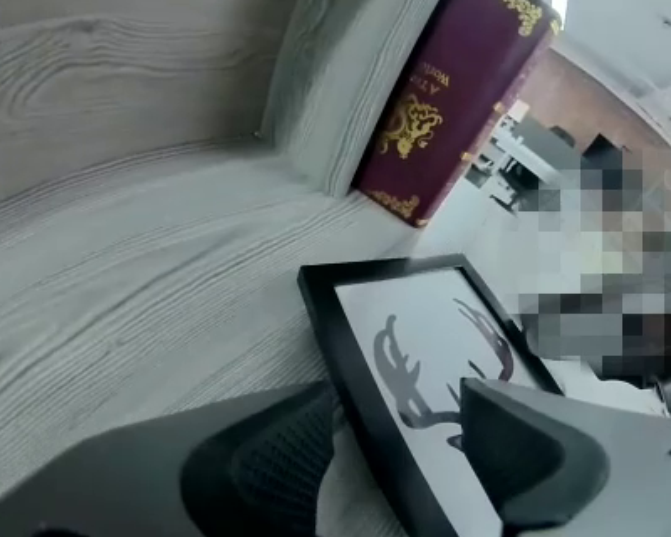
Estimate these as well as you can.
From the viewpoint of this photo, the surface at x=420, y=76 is 166 millimetres away.
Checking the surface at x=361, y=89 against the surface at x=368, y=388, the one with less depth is the surface at x=368, y=388.
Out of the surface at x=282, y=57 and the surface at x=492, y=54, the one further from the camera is the surface at x=282, y=57.
